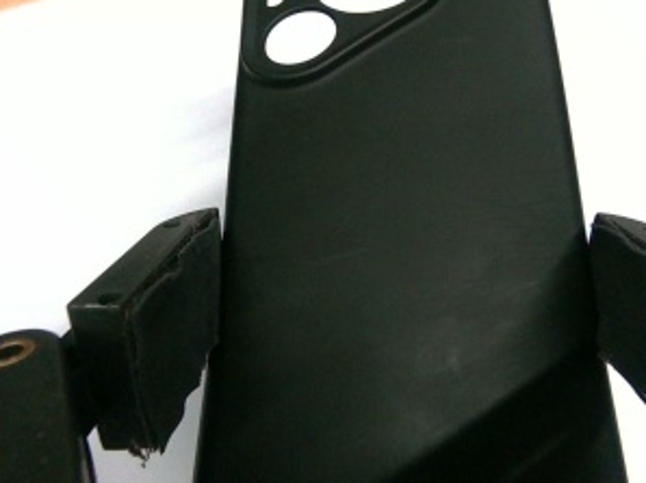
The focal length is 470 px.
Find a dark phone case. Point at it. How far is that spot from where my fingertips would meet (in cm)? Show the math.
Where the fingertips would meet: pixel (400, 254), depth ≈ 11.4 cm
Dark phone case: pixel (406, 367), depth ≈ 8.0 cm
Ahead = object depth - fingertip depth = 8.0 - 11.4 = -3.4 cm
Right of the fingertips ≈ -0.2 cm
Down from the fingertips ≈ 1.7 cm
Straight-line distance = √(ahead² + right² + down²) = √((-3.4)² + (-0.2)² + 1.7²) = 3.8 cm
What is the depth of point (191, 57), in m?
0.227
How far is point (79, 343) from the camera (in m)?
0.063
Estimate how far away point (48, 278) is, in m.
0.171
